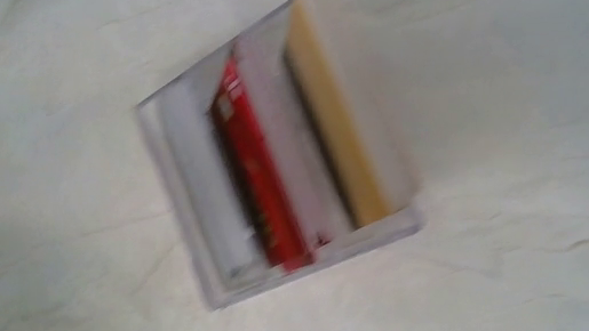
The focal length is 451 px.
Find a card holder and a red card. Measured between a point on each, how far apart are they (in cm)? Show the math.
Card holder: at (192, 185), depth ≈ 25.1 cm
Red card: at (255, 185), depth ≈ 19.4 cm
Offset in the image plane ≈ 3.8 cm
Depth offset = 25.1 − 19.4 = 5.7 cm
Total distance = √(offset in the image plane² + depth offset²) = √(3.8² + 5.7²) = 6.9 cm
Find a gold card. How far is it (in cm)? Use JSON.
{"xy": [335, 133], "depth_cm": 17.0}
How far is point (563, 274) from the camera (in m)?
0.205
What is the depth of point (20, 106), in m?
0.287
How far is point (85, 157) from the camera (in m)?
0.273
